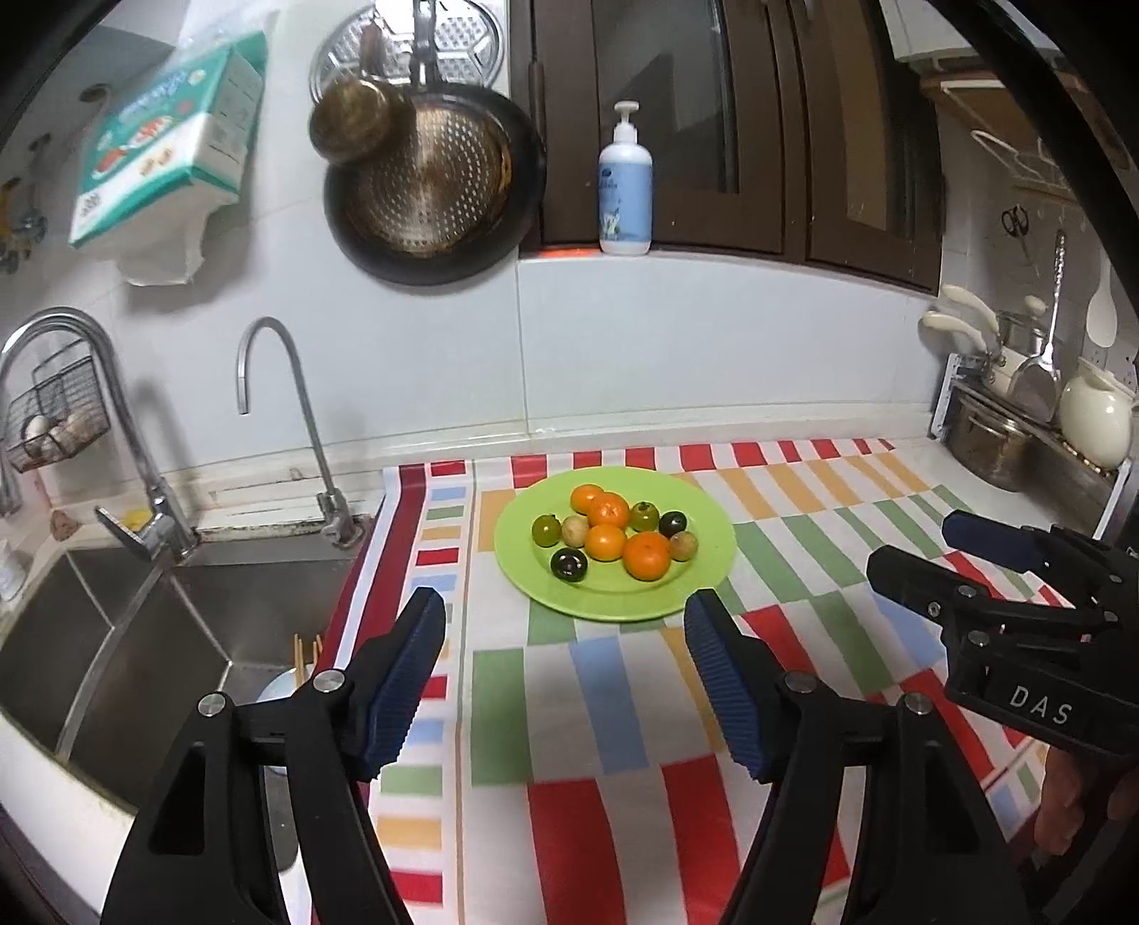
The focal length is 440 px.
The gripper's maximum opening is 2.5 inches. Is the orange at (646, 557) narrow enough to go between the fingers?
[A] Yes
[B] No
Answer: [A] Yes
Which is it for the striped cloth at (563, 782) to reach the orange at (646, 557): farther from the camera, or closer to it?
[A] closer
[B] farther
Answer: [B] farther
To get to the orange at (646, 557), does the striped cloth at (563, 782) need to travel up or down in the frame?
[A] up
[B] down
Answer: [A] up
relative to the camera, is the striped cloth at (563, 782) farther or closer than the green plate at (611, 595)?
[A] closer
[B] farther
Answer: [A] closer
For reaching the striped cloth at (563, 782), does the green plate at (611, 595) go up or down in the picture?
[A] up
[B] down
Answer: [B] down
